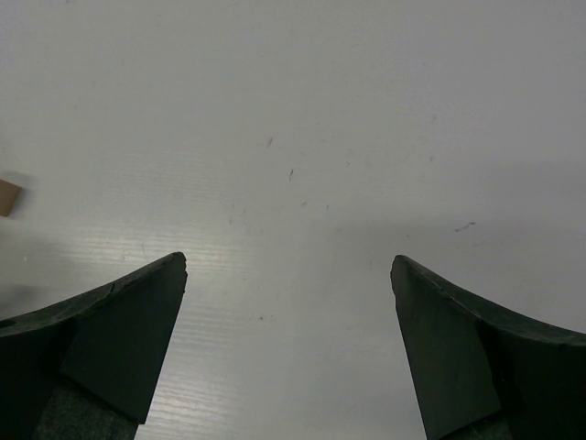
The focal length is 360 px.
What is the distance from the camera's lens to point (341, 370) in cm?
26.8

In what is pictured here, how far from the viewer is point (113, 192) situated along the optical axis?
318mm

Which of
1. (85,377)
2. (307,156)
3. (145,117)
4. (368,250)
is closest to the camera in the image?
(85,377)

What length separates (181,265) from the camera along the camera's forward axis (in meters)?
0.148

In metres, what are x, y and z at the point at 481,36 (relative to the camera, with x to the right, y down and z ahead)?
(0.167, -0.168, 0.329)

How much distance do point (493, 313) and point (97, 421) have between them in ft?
0.327

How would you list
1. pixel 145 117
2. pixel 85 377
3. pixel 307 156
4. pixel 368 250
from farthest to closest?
1. pixel 145 117
2. pixel 307 156
3. pixel 368 250
4. pixel 85 377

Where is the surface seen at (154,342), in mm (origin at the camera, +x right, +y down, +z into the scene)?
(-49, 41, 119)

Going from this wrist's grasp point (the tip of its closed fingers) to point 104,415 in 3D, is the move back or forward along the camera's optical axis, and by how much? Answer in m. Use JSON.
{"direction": "back", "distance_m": 0.059}

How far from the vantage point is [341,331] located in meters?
0.275

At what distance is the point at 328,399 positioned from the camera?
26.4 centimetres

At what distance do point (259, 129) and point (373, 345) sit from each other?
8.03 inches

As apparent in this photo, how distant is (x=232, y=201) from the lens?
308 millimetres

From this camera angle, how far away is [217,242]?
30.0 centimetres

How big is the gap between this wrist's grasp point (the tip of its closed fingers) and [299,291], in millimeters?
141

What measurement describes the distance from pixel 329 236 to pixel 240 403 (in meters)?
0.144

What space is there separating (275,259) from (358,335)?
0.287 feet

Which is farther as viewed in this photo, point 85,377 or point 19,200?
point 19,200

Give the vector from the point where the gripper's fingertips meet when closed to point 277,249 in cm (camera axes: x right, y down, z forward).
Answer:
(-1.3, 0.7, 14.5)

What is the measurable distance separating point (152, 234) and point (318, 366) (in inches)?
6.85

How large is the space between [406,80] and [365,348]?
23.4 centimetres

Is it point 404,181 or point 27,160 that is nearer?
point 404,181

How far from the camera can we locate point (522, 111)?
30.8 centimetres

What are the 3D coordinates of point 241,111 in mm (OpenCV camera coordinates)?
(-54, -97, 328)

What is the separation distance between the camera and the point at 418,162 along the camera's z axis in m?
0.304

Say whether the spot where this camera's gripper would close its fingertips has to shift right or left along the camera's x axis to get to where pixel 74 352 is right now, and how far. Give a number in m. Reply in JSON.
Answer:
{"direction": "left", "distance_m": 0.044}

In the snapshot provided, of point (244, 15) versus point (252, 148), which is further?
point (244, 15)
